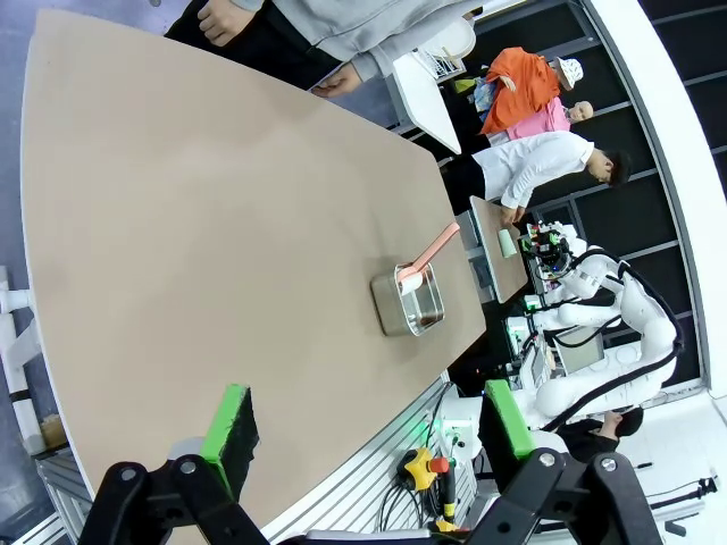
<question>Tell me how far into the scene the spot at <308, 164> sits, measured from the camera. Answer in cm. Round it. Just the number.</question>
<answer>65</answer>
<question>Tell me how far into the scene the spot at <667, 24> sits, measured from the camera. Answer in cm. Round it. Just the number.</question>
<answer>279</answer>
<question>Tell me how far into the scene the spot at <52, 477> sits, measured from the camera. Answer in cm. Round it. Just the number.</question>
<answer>65</answer>
